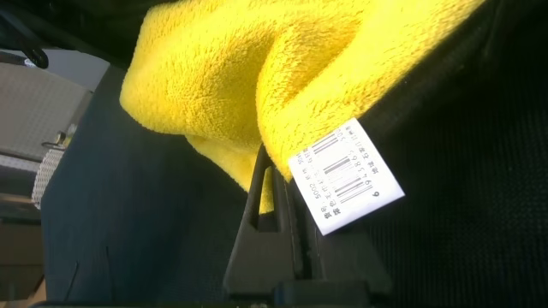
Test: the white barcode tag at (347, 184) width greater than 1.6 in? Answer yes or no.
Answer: No.
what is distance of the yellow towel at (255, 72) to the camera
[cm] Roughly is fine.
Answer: 12 cm.
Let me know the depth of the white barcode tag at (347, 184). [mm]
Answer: 76 mm.
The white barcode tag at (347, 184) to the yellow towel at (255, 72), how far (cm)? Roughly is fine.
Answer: 7 cm.
